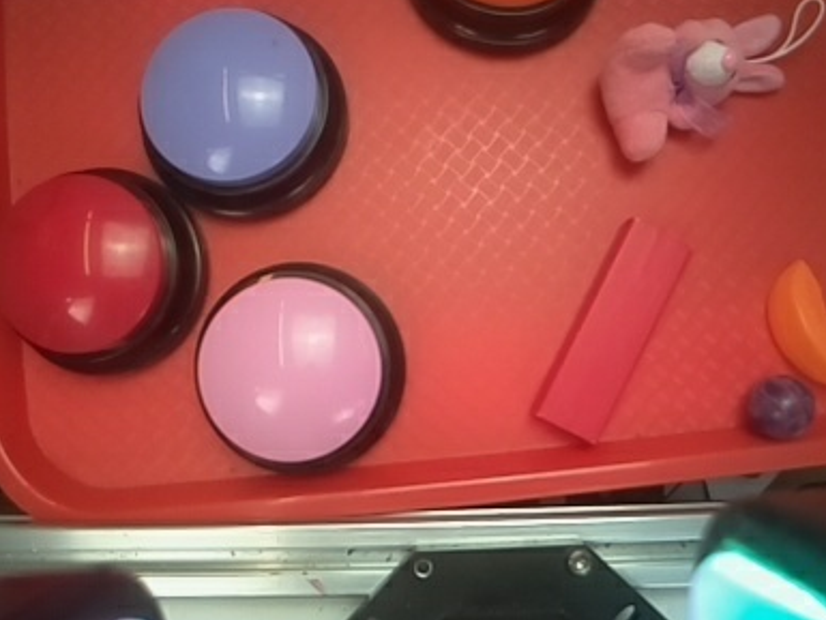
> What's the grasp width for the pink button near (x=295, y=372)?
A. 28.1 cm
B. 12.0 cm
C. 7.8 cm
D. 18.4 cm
C
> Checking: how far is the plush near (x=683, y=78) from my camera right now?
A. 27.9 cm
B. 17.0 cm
A
